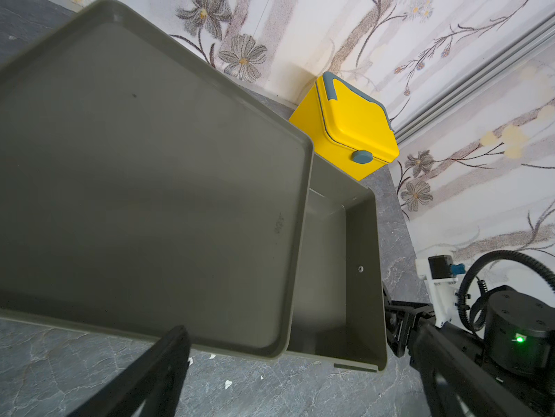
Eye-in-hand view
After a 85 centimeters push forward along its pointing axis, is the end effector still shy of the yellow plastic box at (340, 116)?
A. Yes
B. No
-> B
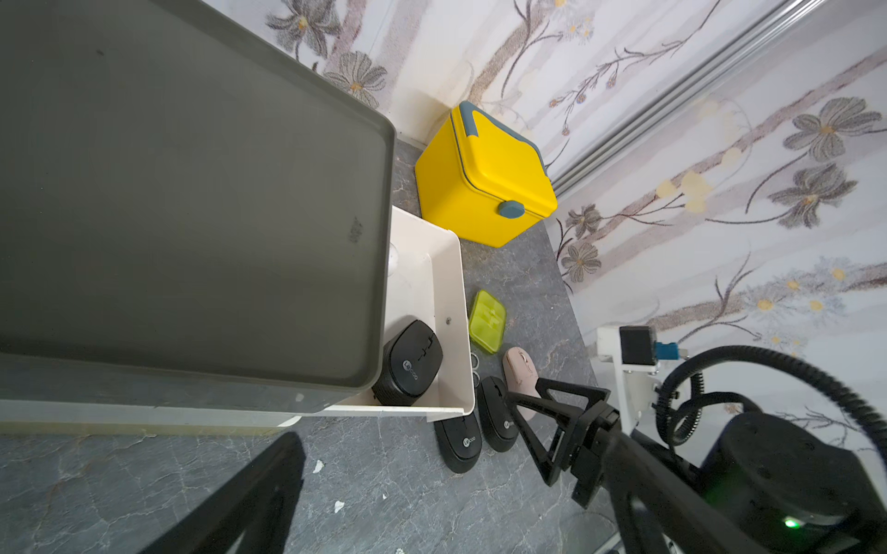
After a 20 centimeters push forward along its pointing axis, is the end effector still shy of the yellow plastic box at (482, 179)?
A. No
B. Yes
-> B
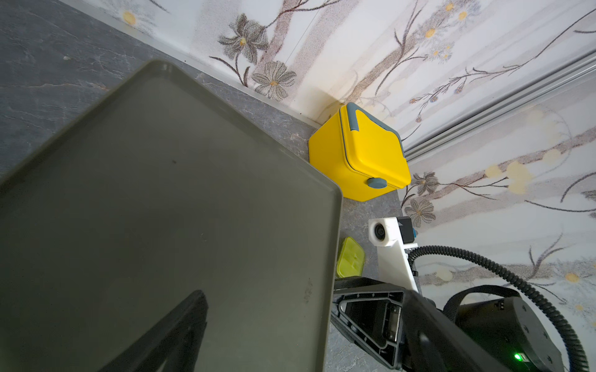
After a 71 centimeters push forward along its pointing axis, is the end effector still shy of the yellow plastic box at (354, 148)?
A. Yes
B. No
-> B
